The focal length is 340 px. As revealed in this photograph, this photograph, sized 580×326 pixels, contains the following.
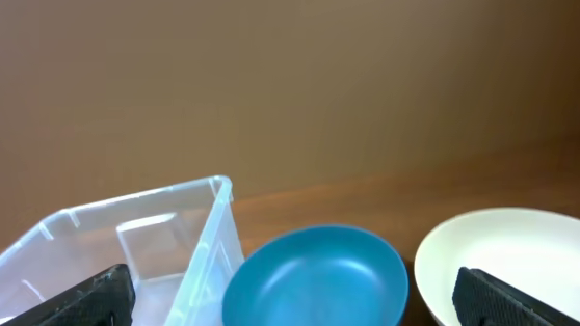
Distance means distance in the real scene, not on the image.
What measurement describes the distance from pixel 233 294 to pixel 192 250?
0.457 feet

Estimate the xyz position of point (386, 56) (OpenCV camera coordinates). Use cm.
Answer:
(16.0, -17.7, 55.0)

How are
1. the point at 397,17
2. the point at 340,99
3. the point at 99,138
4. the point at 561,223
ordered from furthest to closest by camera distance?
the point at 99,138 → the point at 340,99 → the point at 397,17 → the point at 561,223

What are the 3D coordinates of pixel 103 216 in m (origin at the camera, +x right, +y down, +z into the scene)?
(-0.265, 0.076, 0.489)

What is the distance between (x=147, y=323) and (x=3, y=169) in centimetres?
49.2

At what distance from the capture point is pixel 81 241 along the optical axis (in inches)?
19.62

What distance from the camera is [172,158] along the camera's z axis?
649 millimetres

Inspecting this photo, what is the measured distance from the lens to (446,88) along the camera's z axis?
567mm

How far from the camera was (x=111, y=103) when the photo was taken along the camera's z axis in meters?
0.607

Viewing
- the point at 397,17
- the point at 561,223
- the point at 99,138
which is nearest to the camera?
the point at 561,223

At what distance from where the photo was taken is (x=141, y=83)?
58.9cm

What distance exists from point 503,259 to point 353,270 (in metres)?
0.172

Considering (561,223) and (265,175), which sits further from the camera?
(265,175)

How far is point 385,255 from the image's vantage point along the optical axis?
0.382 m

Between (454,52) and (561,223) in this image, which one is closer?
(561,223)

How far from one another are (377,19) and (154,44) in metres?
0.365

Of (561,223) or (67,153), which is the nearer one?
(561,223)

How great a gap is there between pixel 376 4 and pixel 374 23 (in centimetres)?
2.7

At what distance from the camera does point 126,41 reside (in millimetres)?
557

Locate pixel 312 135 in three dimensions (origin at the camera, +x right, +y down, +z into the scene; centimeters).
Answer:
(4.2, -5.0, 61.5)

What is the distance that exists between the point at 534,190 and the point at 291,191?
1.300 ft

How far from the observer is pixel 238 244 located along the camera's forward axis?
18.33 inches

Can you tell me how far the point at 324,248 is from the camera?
444 mm
